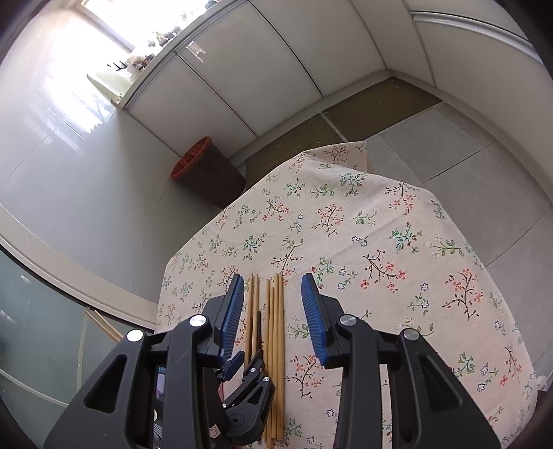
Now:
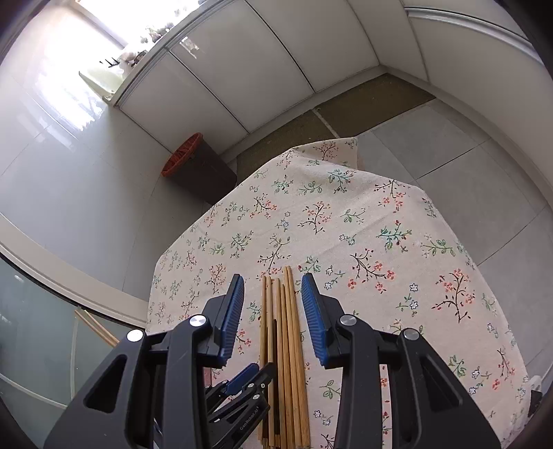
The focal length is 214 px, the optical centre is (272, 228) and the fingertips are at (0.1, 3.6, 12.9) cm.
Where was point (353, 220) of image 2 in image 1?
[365, 222]
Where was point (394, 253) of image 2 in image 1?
[405, 254]
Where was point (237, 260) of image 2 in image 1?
[250, 262]
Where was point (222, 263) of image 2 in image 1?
[234, 265]
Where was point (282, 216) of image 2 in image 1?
[295, 218]
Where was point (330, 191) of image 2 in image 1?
[342, 194]
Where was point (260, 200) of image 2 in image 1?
[272, 203]
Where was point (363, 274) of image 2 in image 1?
[376, 274]
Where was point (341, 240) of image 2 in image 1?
[354, 242]
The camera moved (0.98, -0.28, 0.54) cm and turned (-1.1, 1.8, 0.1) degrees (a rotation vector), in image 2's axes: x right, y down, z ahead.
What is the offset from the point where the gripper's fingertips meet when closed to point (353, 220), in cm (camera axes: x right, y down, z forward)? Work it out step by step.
In image 1: (365, 222)
Lens distortion: small
Corrected for the turn = (365, 222) rotated by (1.1, -1.8, -0.1) degrees = (357, 218)
Disparity in x = 357 - 353 = 4 px, too small to triangulate
Estimated depth: about 26.5 cm
Right of the camera: about 10.5 cm
Down from the camera: about -1.1 cm
From the fingertips = (right, down, depth) - fingertips = (10.5, -1.1, 26.5) - (0.1, 3.6, 12.9) = (10.4, -4.7, 13.6) cm
Between the fingers? no
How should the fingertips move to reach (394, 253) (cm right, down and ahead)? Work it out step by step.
In image 1: (405, 254)
Lens distortion: too large to triangulate
Estimated depth: about 21.2 cm
Right of the camera: about 13.8 cm
Down from the camera: about 2.8 cm
From the fingertips = (right, down, depth) - fingertips = (13.8, 2.8, 21.2) - (0.1, 3.6, 12.9) = (13.7, -0.8, 8.3) cm
Between the fingers? no
